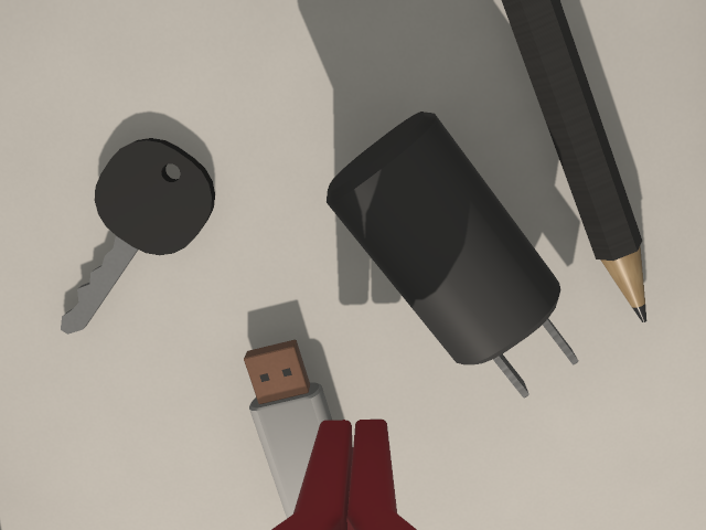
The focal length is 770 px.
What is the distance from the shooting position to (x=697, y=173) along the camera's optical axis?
165 mm

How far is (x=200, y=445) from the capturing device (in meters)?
0.189

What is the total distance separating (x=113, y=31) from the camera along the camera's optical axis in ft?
0.530

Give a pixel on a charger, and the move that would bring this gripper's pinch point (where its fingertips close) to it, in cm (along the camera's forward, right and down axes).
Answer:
(447, 244), offset (-1.7, 1.7, -4.6)

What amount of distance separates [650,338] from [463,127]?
6.6cm

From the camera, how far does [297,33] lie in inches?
6.30

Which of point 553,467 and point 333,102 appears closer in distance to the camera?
point 333,102

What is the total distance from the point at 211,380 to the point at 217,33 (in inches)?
3.10

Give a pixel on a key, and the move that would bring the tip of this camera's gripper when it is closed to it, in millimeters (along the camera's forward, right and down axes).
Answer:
(143,214), offset (9, -46, -53)

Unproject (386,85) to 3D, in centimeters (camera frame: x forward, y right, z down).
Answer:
(16.2, 0.7, -3.8)

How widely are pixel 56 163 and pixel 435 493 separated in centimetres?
11.7

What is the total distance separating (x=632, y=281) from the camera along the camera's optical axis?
0.164 meters

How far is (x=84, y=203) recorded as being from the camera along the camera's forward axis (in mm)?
173

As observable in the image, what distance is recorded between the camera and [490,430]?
0.185 m

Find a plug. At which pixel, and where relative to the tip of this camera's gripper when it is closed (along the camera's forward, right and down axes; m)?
[285, 414], offset (0.017, -0.016, -0.008)

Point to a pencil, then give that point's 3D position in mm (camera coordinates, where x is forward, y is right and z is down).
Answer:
(580,140), at (154, 46, -25)

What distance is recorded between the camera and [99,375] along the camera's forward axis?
0.185 m

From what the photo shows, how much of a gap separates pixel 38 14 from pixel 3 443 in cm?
10.1

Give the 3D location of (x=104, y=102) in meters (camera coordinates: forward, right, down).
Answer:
(0.166, -0.052, -0.034)
